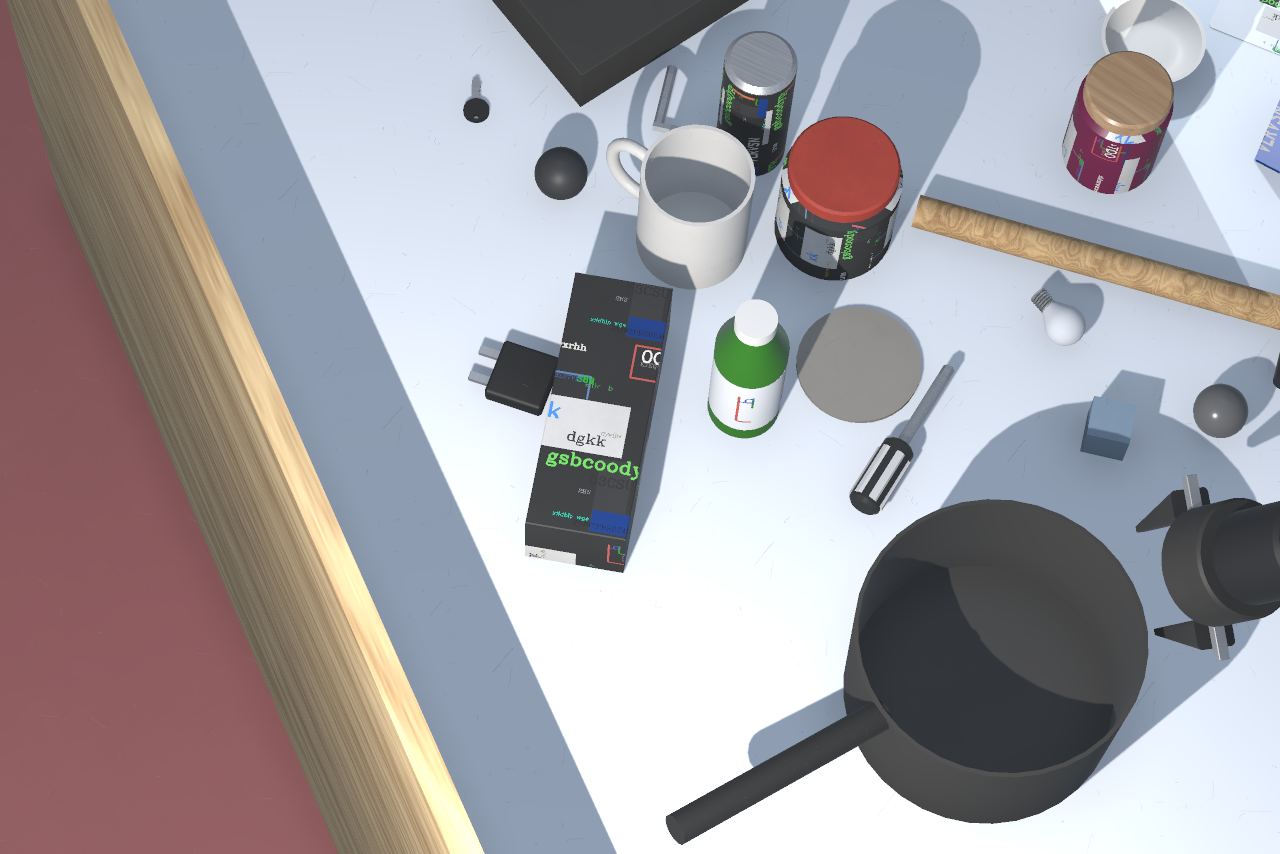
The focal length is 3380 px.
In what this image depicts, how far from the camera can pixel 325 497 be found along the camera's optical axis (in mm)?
2247

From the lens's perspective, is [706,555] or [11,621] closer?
[706,555]

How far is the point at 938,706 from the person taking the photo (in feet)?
7.811

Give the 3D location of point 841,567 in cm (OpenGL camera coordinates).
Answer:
(14.5, -10.1, -242.5)

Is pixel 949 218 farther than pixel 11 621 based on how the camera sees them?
No

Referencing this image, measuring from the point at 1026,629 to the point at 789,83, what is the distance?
16.80 inches

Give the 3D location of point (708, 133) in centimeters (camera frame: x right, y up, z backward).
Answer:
(5.0, 21.3, -245.3)

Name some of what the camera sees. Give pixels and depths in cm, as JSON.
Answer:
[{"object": "coaster", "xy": [858, 365], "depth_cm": 248.5}, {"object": "ball", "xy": [1220, 410], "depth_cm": 244.3}]

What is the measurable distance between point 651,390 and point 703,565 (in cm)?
13.2

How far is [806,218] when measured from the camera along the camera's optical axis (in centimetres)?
243.9

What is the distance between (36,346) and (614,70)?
3.311 ft

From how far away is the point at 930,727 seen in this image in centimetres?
237.4

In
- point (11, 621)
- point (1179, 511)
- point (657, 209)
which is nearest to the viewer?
point (1179, 511)

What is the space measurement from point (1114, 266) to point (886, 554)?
33.4cm

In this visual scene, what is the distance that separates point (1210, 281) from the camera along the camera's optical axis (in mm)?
2499

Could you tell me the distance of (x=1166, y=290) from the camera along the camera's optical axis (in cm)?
250.1

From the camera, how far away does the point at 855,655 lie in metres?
2.282

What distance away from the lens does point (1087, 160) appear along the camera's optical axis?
251.6 centimetres
